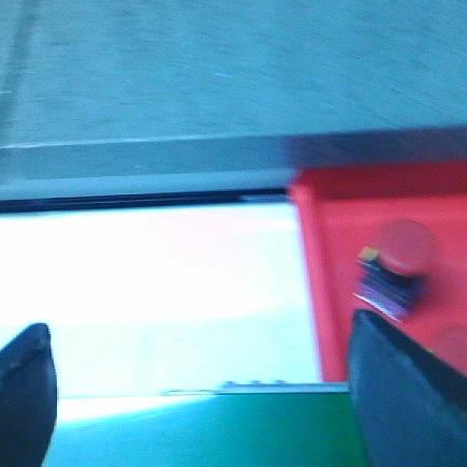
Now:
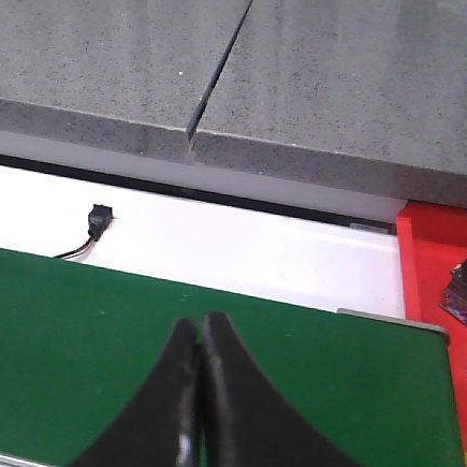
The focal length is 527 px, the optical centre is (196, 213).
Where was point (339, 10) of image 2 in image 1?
out of view
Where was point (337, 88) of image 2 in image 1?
[187, 23]
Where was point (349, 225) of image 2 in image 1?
[239, 200]
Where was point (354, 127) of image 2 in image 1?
[210, 87]
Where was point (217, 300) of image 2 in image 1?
hidden
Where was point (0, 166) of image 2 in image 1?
out of view
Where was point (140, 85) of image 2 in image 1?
out of view
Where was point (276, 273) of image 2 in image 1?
[155, 296]
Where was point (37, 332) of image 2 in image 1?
out of view
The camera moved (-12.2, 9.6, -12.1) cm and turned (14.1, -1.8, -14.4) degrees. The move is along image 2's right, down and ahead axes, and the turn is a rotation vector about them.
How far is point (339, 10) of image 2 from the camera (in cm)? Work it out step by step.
In image 1: out of view, so can't triangulate
Depth by eye ≈ 74.8 cm
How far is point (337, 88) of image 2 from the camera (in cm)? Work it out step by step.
In image 1: (187, 23)
Lens distortion: small
Without the rotation = (187, 23) rotated by (-14.1, 1.8, 14.4) degrees = (233, 164)
Shift in x = 233 - 337 = -104 px
Pixels from centre = 233 - 196 = 37 px
Depth = (focal length * move right - pixels from centre * move ahead) / shift = (527 * (-12.2) - 37 * (-12.1)) / (-104) = (-6429.4 - (-447.7)) / (-104) = -5981.7 / (-104) = 57.5 cm
